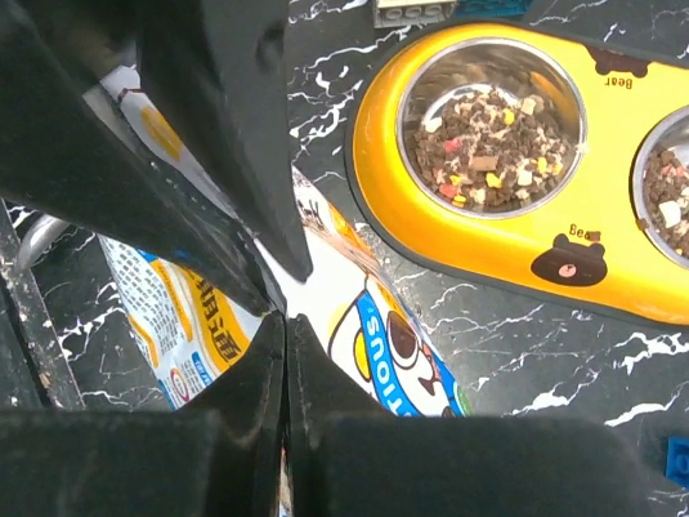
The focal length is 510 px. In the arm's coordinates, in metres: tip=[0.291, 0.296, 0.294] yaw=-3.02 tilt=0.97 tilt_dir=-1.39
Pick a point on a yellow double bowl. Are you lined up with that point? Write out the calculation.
Yellow double bowl: pixel (625, 106)
Spot straight below the gripper: (317, 318)
Gap right in the image ≈ 0.229 m
Gap up in the image ≈ 0.156 m
Image right, in the arm's axes = (cos(yaw), sin(yaw)) = (cos(-3.02), sin(-3.02)) = (-0.993, -0.121)
Image up, in the arm's axes = (-sin(yaw), cos(yaw)) = (0.121, -0.993)
Move = gap right × image right + gap up × image up = 0.229 × (-0.993, -0.121) + 0.156 × (0.121, -0.993) = (-0.209, -0.183) m
Goal = tip + move = (0.291, 0.296) + (-0.209, -0.183) = (0.082, 0.113) m
Distance to move = √((-0.209)² + (-0.183)²) = 0.278 m
Lined up (within 0.02 m)? 0.278 ≥ 0.02, so no
